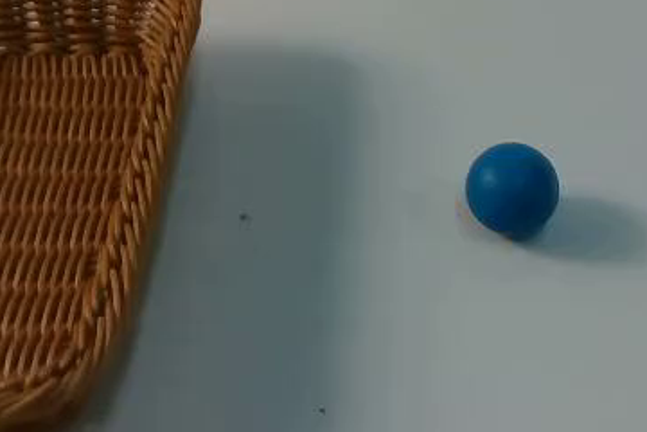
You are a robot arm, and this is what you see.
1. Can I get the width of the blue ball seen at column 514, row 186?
0.043 m.
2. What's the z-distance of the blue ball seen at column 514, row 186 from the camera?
0.500 m.
